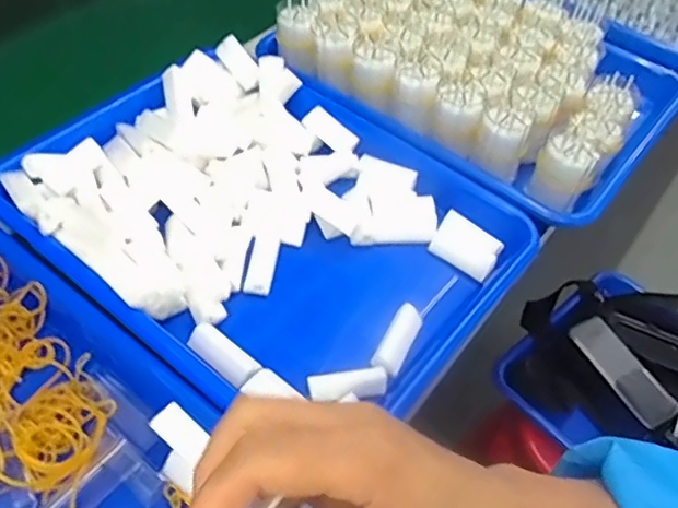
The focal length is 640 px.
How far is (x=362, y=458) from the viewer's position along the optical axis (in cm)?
21.8

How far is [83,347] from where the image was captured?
1.283 feet

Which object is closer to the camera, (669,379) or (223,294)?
(223,294)

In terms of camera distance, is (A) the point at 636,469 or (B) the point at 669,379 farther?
(B) the point at 669,379

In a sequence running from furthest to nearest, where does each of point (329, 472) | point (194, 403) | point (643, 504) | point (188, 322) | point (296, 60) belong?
point (296, 60)
point (188, 322)
point (194, 403)
point (643, 504)
point (329, 472)

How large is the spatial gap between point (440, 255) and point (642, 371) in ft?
1.163

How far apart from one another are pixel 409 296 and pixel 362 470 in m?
0.239

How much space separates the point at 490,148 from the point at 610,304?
378mm

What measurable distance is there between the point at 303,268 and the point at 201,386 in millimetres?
122

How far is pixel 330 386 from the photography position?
1.246 ft

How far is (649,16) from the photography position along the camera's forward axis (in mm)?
676

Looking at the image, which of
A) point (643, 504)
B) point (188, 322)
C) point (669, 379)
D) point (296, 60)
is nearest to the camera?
point (643, 504)

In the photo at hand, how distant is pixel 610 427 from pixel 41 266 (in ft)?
1.867

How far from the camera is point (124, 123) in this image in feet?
1.652

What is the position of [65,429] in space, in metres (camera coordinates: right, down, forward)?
(-0.151, 0.097, 0.349)

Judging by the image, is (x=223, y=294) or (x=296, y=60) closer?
(x=223, y=294)

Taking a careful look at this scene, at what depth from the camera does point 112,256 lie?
40.0 cm

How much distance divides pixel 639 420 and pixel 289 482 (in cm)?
54.9

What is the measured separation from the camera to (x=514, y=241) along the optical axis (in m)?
0.459

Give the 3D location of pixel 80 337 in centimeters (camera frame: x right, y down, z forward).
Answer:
(-16.0, 5.1, 39.2)

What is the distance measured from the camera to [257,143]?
0.502 meters

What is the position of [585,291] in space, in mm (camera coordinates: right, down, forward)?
(294, 44, 767)

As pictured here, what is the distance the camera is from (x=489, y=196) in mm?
472
